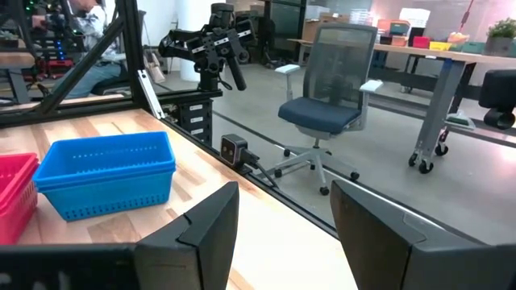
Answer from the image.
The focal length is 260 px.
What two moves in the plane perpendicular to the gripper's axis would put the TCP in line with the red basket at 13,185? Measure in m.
left 0.272 m, down 0.075 m
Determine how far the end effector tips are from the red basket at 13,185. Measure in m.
0.318 m
